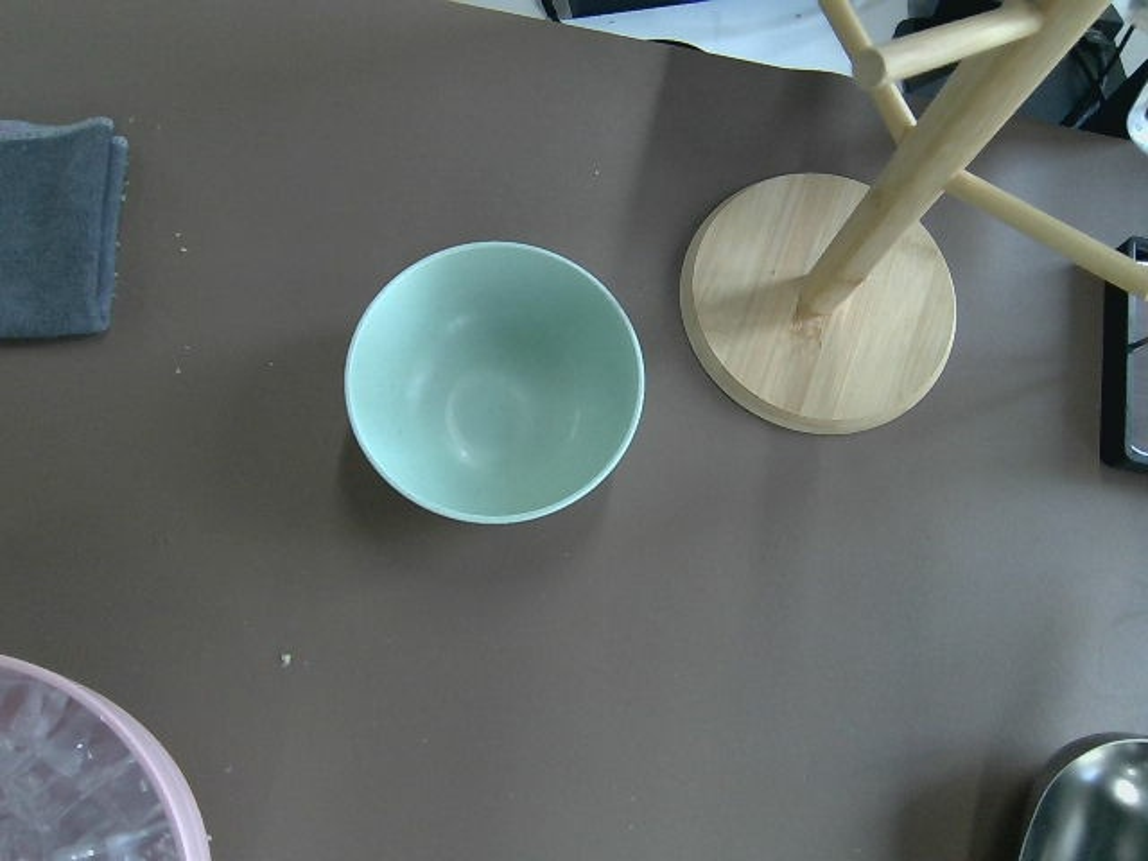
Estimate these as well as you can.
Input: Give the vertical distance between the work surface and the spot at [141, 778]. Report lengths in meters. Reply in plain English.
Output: Measured up from the work surface, the spot at [141, 778] is at 0.086 metres.
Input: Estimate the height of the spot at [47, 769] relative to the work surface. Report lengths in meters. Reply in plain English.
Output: The spot at [47, 769] is 0.073 metres above the work surface.
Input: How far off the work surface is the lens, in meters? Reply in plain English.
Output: The camera is 0.411 metres above the work surface.
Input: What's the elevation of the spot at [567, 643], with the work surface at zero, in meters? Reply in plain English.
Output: Relative to the work surface, the height of the spot at [567, 643] is 0.000 metres.
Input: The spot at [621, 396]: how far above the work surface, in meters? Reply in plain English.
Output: The spot at [621, 396] is 0.046 metres above the work surface.
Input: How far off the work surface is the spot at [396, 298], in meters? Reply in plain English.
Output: Relative to the work surface, the height of the spot at [396, 298] is 0.052 metres.
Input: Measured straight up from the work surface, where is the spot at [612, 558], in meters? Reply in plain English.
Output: Measured up from the work surface, the spot at [612, 558] is at 0.000 metres.
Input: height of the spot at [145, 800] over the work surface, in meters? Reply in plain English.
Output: Relative to the work surface, the height of the spot at [145, 800] is 0.085 metres.
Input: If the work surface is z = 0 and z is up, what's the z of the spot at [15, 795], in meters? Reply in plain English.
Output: The spot at [15, 795] is 0.067 metres above the work surface.
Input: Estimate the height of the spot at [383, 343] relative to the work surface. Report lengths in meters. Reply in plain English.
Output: The spot at [383, 343] is 0.045 metres above the work surface.
